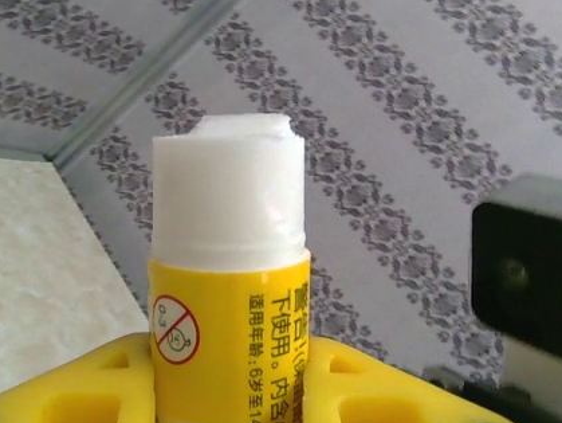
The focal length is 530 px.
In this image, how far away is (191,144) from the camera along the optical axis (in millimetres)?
72

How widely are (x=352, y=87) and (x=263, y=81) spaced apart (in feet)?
0.431

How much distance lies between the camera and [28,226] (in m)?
0.662

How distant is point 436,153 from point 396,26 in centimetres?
18.3

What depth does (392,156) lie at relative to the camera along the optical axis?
72.7 cm

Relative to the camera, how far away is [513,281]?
14.9cm

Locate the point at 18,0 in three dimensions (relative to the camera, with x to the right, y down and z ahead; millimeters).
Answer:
(-300, -240, 558)

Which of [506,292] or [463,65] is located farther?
[463,65]

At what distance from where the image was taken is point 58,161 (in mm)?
849

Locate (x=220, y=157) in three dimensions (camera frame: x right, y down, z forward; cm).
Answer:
(-0.8, -0.7, 7.2)

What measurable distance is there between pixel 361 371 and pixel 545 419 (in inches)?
4.18

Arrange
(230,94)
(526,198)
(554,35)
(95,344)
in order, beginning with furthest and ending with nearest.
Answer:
(230,94)
(554,35)
(95,344)
(526,198)

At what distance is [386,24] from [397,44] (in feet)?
0.106

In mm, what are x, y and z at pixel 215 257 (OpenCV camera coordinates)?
(-9, 6, 73)

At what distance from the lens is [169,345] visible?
0.076 metres

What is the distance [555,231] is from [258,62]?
69.0 cm

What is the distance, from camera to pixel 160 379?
0.078 meters

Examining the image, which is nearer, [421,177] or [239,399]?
[239,399]

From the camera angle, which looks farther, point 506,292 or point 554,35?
point 554,35

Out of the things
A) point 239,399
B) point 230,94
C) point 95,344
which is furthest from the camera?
point 230,94

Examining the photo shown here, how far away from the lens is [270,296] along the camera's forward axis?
0.075 m

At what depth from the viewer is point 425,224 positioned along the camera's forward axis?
71.7 centimetres

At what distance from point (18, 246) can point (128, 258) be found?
232mm
